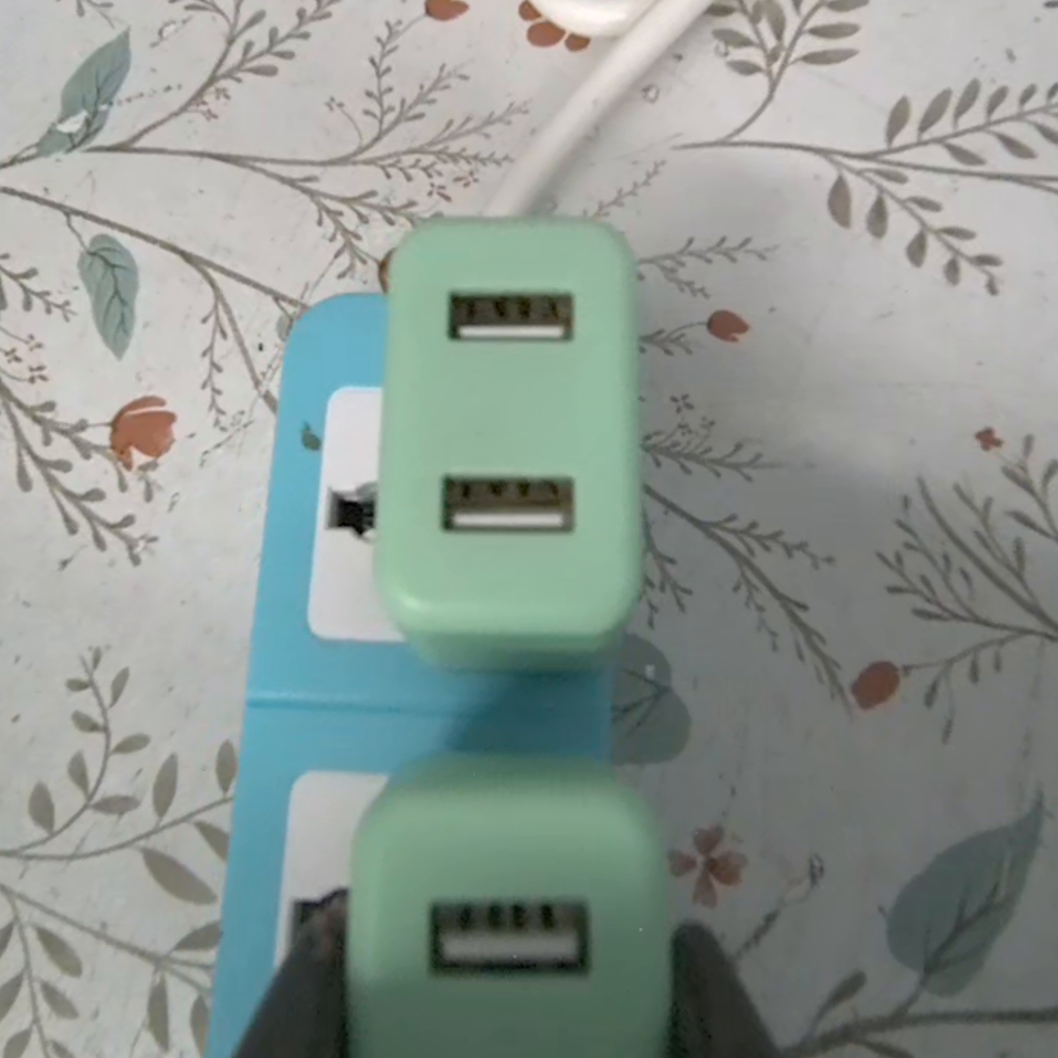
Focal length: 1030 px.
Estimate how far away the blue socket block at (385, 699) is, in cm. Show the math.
Real size ≈ 4.8 cm
Edges: (247, 685), (608, 724)
Size in pixels = √((608 - 247)² + (724 - 685)²) = 363 px
Depth = focal length · real size / size in pixels = 1030 · 4.8 / 363 = 13.6 cm
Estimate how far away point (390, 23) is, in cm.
20.5
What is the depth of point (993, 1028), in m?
0.15
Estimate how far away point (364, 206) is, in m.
0.19
